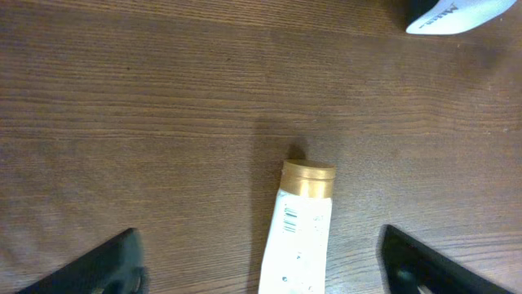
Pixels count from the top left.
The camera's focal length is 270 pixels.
To line the gripper up with the white barcode scanner, it should move 17.6 cm to the right and 7.4 cm up.
The axial distance from the jaws to the tube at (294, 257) is 10.0 cm.
The lateral offset of the tube from the gripper fingertips is 3.0 cm to the right.
The forward distance from the fingertips along the gripper's pointing direction to the white barcode scanner is 21.6 cm.
According to the wrist camera, the tube sits relative to the claw's center line at 12.2 cm down.
